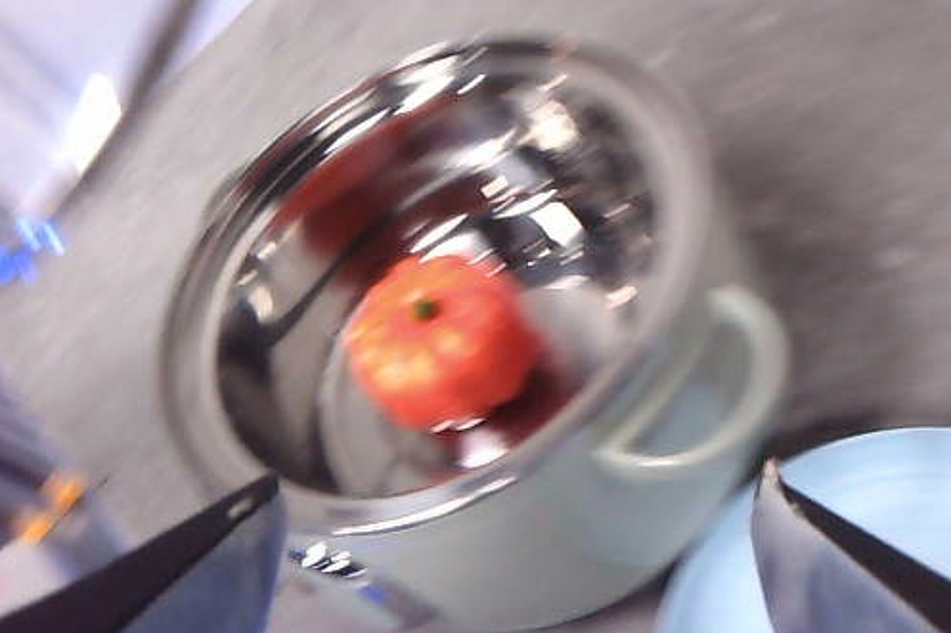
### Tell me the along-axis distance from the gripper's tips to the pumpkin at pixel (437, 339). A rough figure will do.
Roughly 21 cm

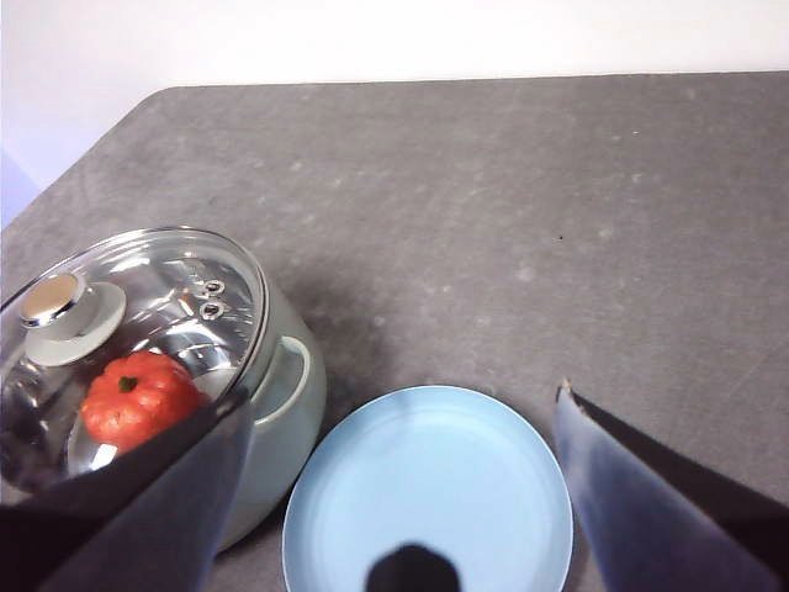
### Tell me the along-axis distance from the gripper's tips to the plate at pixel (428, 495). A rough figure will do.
Roughly 21 cm

